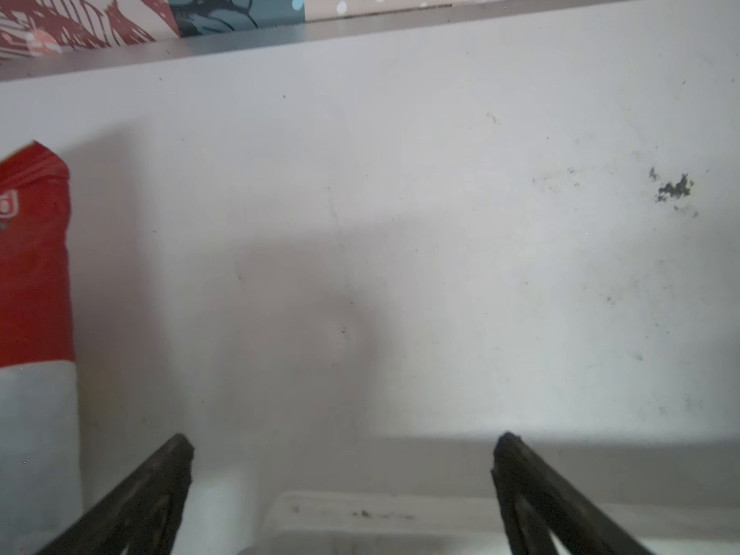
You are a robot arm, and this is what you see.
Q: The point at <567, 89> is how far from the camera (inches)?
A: 8.4 in.
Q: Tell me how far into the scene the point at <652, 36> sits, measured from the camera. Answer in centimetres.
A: 23.9 cm.
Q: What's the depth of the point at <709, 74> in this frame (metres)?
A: 0.236 m.
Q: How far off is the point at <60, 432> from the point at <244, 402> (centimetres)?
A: 6.1 cm.
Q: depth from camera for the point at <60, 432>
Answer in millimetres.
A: 89 mm.
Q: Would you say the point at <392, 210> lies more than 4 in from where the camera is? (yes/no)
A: Yes.
